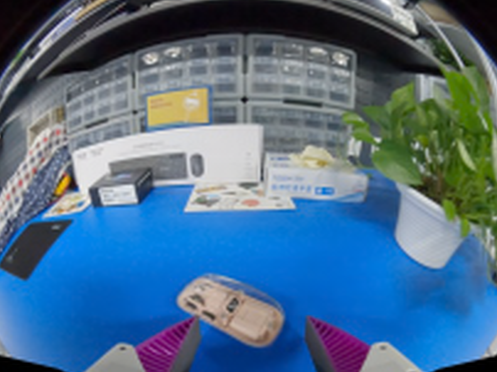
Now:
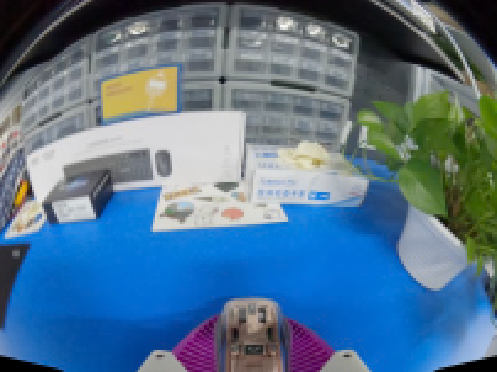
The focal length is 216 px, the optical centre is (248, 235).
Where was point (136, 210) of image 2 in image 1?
[172, 199]
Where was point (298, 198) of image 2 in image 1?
[306, 192]
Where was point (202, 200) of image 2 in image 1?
[227, 194]
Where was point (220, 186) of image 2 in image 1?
[242, 185]
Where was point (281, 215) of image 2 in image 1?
[291, 205]
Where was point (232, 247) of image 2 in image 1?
[247, 223]
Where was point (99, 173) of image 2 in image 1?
[142, 170]
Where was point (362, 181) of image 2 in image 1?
[363, 178]
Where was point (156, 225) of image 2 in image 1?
[187, 209]
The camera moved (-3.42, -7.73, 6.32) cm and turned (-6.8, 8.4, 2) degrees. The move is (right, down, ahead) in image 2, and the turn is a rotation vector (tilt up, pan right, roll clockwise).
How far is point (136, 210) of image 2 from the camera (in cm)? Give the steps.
Same point in image 1: (172, 199)
Lens distortion: too large to triangulate
Depth ≈ 33.6 cm
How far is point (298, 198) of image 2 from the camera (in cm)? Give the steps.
Same point in image 1: (306, 192)
Lens distortion: small
Corrected for the turn = (306, 192) rotated by (6.8, -8.4, -2) degrees = (272, 165)
Disparity in y = 165 − 198 = -33 px
Pixels from centre = 165 − 235 = -70 px
Depth = (focal length × move down − pixels from centre × move ahead) / disparity = (216 × (-7.73) − (-70) × 6.32) / (-33) = (-1669.68 − (-442.4)) / (-33) = -1227.28 / (-33) = 37.2 cm
